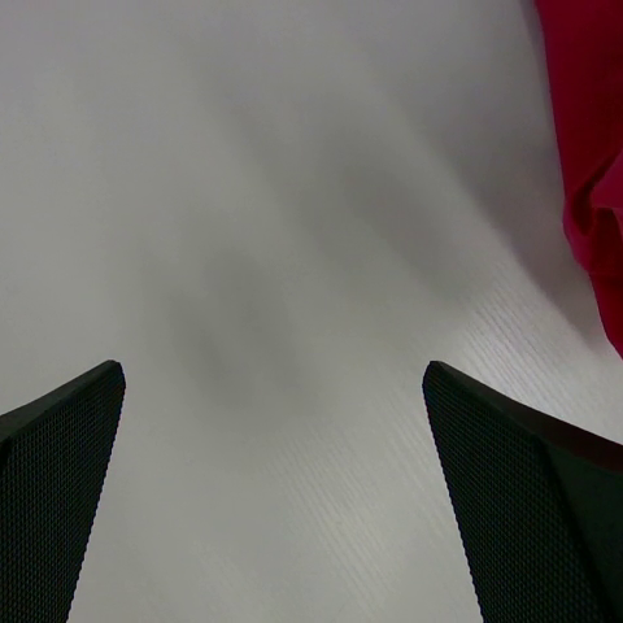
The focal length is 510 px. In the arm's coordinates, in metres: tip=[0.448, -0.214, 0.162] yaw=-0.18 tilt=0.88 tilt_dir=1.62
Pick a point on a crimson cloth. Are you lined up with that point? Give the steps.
Crimson cloth: at (622, 57)
Where the gripper would land if lowered vertically: (342, 338)
Error right in the image ≈ 0.135 m
Error up in the image ≈ 0.136 m
Image right, in the arm's axes = (cos(yaw), sin(yaw)) = (cos(-0.18), sin(-0.18)) = (0.984, -0.179)
Image up, in the arm's axes = (-sin(yaw), cos(yaw)) = (0.179, 0.984)
Move = error right · image right + error up · image up = 0.135 · (0.984, -0.179) + 0.136 · (0.179, 0.984) = (0.157, 0.110) m
New position = tip + move = (0.448, -0.214) + (0.157, 0.110) = (0.605, -0.104) m
Length of the move = √(0.157² + 0.110²) = 0.192 m
Lined up (within 0.02 m)? 0.192 ≥ 0.02, so no
